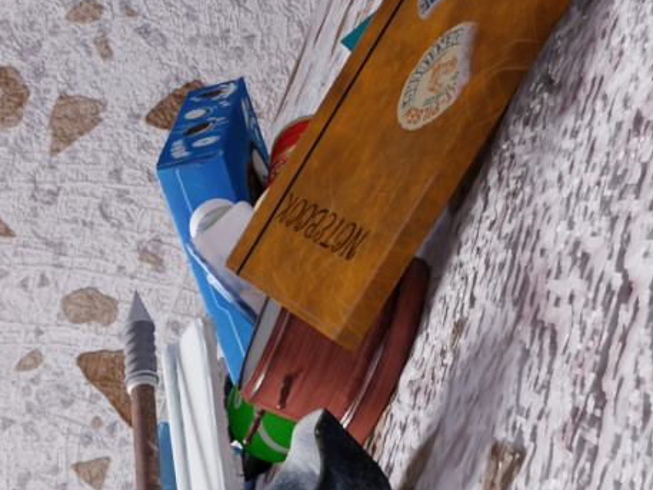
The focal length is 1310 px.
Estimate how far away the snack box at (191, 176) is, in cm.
107.2
